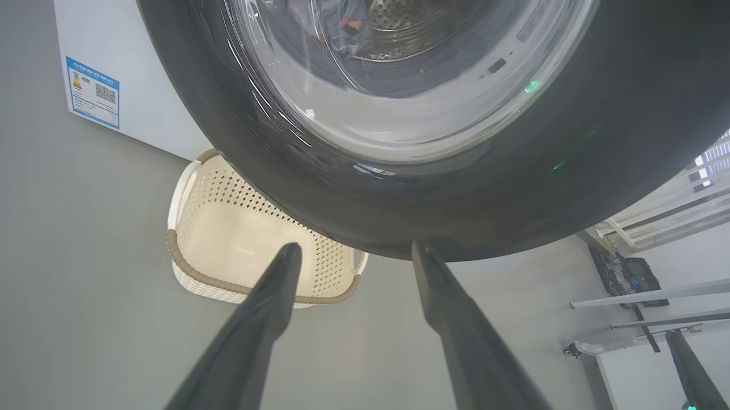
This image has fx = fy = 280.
What is the distance between the camera and the point at [76, 159] in cm? Digits only.

41.4

What is the distance between the camera and the point at [118, 371] in cm? Digits only.

32.8

What is the distance between the camera and the point at [412, 352] in cm? Digits only.

60.9

What is the distance between the camera and the point at [186, 123] in cm? Digits only.

40.1

What is the distance between the camera and the point at [137, 308] in cm? Digits only.

37.6

